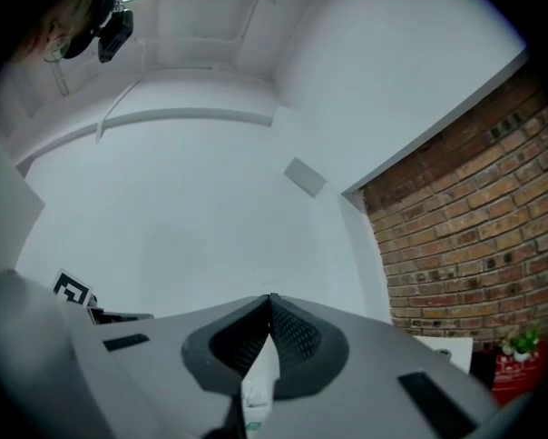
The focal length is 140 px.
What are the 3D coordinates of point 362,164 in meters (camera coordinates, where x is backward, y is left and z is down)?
(-0.530, -0.389, -0.244)

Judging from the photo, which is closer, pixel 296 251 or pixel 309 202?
pixel 296 251

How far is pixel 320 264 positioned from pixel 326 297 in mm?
165

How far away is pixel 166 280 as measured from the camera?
394mm

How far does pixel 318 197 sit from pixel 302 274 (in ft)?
1.401

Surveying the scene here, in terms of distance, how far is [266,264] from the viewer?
55.5cm

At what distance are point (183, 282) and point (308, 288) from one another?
525mm

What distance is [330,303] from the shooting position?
58.3 cm

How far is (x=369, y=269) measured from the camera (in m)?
0.556

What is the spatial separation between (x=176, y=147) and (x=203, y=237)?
0.526m

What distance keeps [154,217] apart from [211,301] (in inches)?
15.86

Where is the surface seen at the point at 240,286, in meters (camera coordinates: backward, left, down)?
(-0.486, 0.128, 0.259)

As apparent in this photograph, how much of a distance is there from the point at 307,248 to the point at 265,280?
0.257 metres

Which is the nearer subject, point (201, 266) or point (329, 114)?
point (201, 266)

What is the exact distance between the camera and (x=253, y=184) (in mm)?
681

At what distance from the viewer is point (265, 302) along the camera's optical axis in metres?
0.095

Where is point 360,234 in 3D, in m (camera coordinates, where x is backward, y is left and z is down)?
(-0.617, -0.432, 0.068)

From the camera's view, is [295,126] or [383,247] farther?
[295,126]

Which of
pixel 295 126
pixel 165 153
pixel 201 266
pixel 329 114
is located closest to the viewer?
pixel 201 266

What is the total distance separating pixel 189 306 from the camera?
39.0 cm

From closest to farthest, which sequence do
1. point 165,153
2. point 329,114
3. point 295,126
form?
point 165,153 < point 329,114 < point 295,126

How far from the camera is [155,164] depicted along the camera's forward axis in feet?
1.724

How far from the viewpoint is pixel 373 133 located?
458mm
